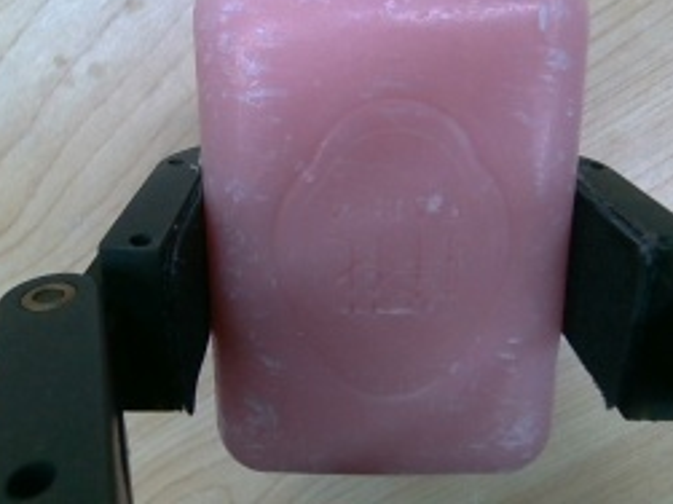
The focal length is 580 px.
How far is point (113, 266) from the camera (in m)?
0.068
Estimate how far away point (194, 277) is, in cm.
7.7
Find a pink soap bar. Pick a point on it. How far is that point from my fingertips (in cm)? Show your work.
Where the fingertips would meet: pixel (371, 193), depth ≈ 11.2 cm
Pink soap bar: pixel (392, 68), depth ≈ 6.9 cm
Ahead = object depth - fingertip depth = 6.9 - 11.2 = -4.3 cm
Right of the fingertips ≈ -0.1 cm
Down from the fingertips ≈ -1.6 cm
Straight-line distance = sqrt(ahead^2 + right^2 + down^2) = sqrt((-4.3)^2 + (-0.1)^2 + (-1.6)^2) = 4.6 cm
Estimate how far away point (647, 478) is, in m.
0.165
